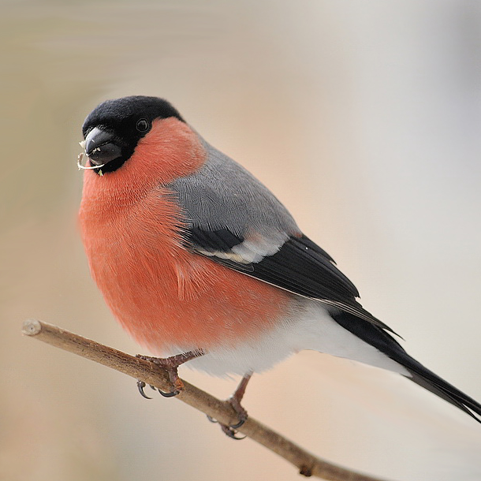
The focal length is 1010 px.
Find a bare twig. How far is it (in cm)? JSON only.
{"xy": [192, 398], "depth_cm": 29.4}
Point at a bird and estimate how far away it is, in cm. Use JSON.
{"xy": [216, 259], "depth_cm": 29.8}
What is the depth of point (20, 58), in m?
0.39
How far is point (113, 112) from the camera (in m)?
0.29
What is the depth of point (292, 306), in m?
0.31
